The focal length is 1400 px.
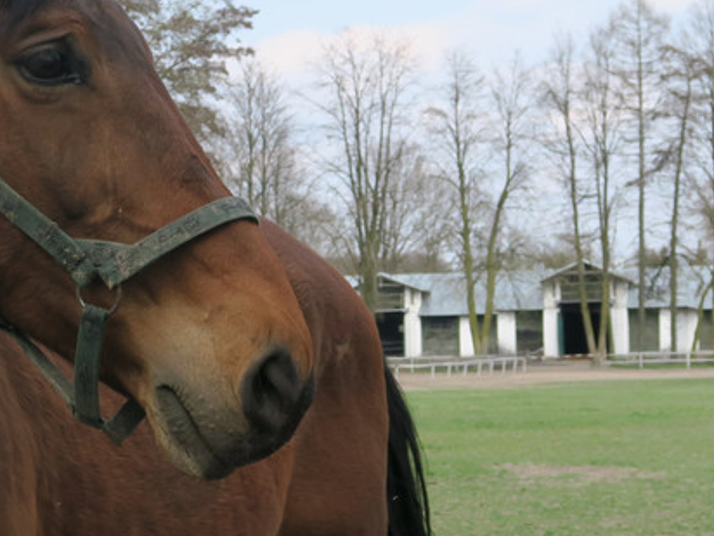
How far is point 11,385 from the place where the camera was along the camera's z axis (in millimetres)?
2722

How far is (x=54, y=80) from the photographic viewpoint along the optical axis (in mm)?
2019

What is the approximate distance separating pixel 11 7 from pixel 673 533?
1156 centimetres

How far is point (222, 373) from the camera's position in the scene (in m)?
1.85

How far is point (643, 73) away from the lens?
6665cm

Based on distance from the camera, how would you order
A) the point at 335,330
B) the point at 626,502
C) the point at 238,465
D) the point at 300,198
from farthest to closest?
the point at 300,198 > the point at 626,502 > the point at 335,330 > the point at 238,465

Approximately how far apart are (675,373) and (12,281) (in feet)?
185

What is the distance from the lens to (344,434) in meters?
4.17

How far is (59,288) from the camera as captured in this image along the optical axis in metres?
1.98

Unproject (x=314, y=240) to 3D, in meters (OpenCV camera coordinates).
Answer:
(-1.96, -1.23, 63.15)

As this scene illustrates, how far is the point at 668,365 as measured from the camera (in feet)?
213

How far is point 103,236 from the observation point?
1.97 metres

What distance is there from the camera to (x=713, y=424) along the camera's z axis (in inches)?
1048

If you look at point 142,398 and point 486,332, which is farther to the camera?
point 486,332

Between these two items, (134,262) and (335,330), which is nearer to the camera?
(134,262)

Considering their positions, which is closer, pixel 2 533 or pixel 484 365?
pixel 2 533

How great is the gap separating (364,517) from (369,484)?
11 cm

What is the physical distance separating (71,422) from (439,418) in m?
26.9

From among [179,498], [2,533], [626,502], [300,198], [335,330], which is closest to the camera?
[2,533]

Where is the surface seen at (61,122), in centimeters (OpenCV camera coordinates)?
(-43, -21, 200)

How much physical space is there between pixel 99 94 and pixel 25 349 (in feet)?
1.30

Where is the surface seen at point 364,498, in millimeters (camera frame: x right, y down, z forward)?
(20, 686, 4189)

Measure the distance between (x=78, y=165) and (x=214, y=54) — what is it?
33368 mm
